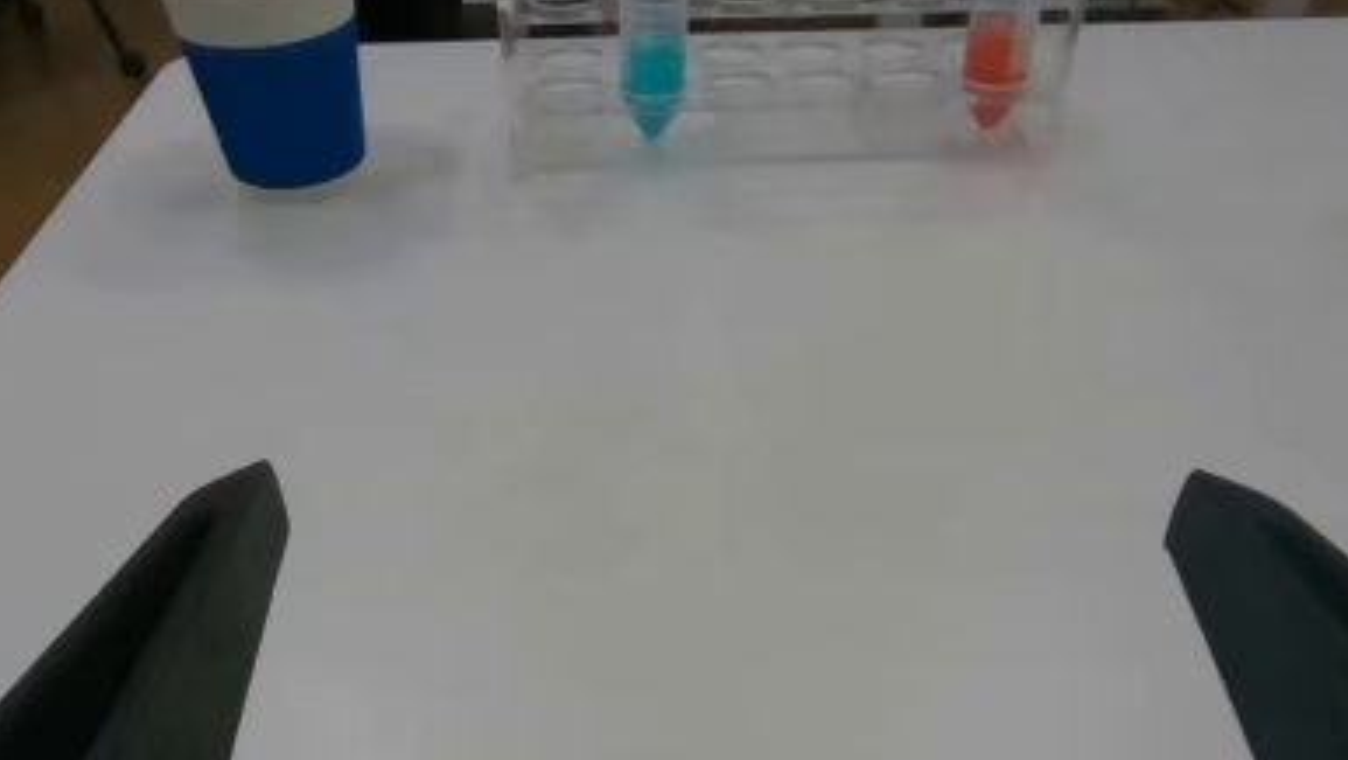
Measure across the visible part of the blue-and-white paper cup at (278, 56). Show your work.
Physical size ≈ 6.3 cm
Edge pixels: (189, 63), (353, 52)
Size in the image = √((353 - 189)² + (63 - 52)²) = 164 px
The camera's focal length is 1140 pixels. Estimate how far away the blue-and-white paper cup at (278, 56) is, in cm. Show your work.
Depth = focal length × physical size / size in the image = 1140 × 6.3 / 164 = 43.8 cm
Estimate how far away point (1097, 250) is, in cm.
44.4
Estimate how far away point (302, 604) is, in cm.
31.2
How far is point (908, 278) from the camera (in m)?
0.43
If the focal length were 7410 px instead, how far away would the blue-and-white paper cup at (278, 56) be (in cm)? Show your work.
Depth = focal length × physical size / size in the image = 7410 × 6.3 / 164 = 284.7 cm
